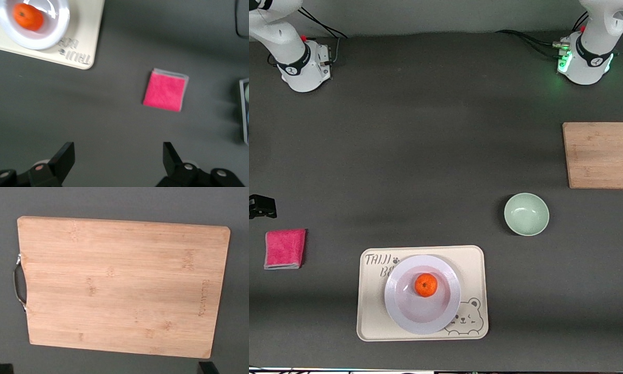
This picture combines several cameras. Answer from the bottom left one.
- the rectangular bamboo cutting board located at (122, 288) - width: 328mm
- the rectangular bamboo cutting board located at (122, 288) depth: 519mm
